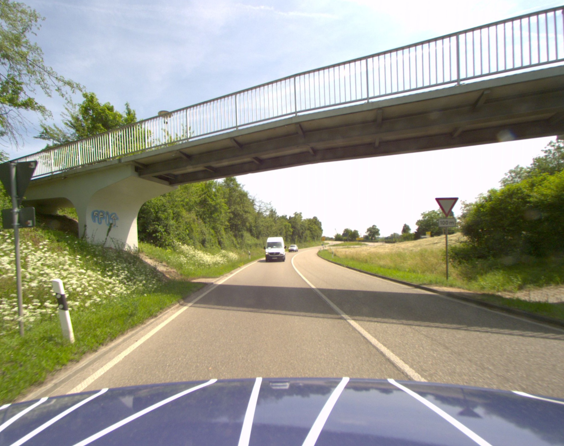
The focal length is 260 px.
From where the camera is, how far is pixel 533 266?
34.4 feet

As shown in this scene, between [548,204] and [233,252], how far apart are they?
27124 millimetres

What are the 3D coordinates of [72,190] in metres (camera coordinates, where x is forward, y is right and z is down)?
(11.47, -9.94, -1.55)

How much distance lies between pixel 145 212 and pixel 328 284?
487 inches

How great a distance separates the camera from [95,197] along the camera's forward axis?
11162 millimetres

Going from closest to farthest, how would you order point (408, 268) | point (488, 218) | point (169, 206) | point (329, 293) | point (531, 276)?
point (329, 293), point (531, 276), point (488, 218), point (408, 268), point (169, 206)

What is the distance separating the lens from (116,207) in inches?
491

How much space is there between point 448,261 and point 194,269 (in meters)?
13.6

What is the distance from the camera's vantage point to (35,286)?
188 inches

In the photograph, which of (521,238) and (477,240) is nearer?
(521,238)

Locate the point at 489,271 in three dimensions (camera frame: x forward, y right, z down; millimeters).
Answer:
(11340, 8478, 2071)

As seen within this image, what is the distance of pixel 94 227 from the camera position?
37.9 feet

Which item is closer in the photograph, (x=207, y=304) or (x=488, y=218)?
(x=207, y=304)

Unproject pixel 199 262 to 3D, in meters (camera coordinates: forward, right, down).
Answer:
(16.00, -5.46, 2.53)

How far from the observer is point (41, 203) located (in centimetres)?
1272

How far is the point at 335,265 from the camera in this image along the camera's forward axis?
22041 mm

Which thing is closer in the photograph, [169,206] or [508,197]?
[508,197]

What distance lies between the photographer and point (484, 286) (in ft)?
32.3

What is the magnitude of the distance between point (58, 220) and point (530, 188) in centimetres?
2331

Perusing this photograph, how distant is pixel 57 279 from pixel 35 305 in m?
0.65

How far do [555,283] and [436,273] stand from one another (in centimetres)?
417

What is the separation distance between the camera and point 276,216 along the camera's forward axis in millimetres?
79475

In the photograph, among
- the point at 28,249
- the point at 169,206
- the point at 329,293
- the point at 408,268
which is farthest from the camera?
the point at 169,206
